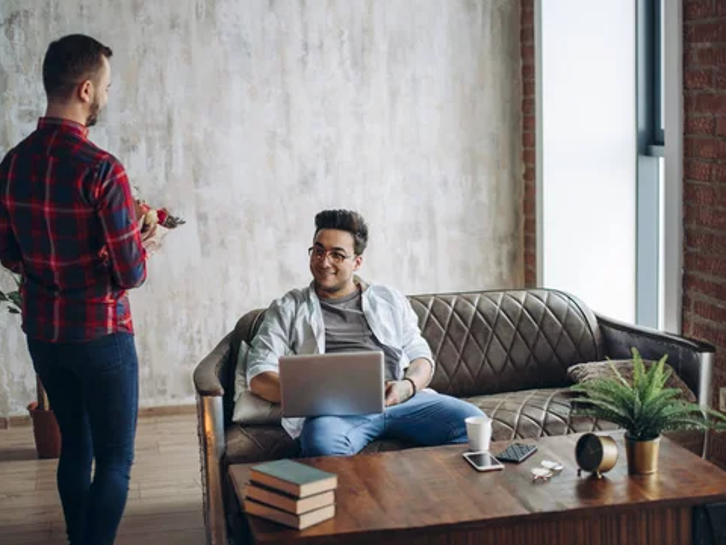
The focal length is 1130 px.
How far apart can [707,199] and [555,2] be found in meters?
1.65

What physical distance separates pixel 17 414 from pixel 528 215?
2772 millimetres

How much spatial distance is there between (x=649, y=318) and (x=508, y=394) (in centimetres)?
175

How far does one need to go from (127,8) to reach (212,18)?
1.33ft

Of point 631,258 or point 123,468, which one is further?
point 631,258

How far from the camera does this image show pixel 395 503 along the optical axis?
284 centimetres

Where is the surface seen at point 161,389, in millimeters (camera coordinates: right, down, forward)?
(-1017, 590, 5645)

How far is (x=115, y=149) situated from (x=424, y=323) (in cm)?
200

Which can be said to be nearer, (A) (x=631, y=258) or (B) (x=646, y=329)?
(B) (x=646, y=329)

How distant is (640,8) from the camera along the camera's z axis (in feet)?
18.0

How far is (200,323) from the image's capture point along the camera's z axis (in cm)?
563

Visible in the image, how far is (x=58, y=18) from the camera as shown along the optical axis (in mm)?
5279

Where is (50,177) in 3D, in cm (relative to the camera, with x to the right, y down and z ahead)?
(-83, -25, 296)

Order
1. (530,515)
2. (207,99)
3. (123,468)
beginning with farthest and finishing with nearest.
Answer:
(207,99), (123,468), (530,515)

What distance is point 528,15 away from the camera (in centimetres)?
574

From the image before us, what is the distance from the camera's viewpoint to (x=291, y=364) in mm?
3383

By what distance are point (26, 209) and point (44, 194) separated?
77 millimetres

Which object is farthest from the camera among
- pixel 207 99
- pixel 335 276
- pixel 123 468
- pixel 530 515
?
pixel 207 99

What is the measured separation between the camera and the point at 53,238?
299 centimetres

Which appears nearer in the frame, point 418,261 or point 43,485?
point 43,485

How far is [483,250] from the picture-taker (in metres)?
5.95

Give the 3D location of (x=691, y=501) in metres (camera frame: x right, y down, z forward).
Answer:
(0.82, 0.57, 2.84)

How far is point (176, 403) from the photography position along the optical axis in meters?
5.67
